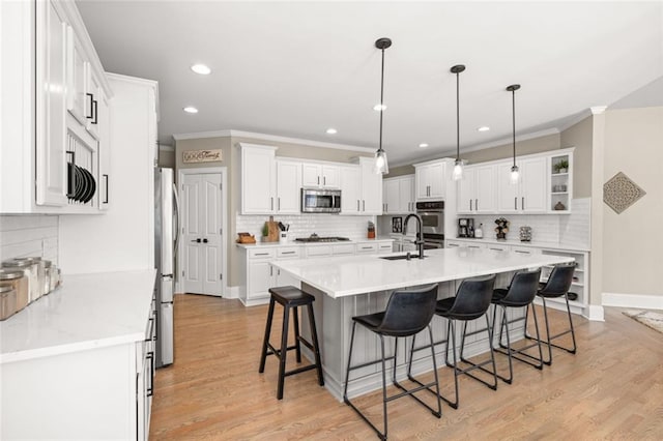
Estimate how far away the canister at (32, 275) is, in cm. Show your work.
Edge pixels: (29, 256), (29, 302)
Real size ≈ 24.0 cm
Apparent size = 302 − 256 = 46 px
Focal length ≈ 320 px
Distance from the camera = focal length × real size / apparent size = 320 × 24.0 / 46 = 167.0 cm
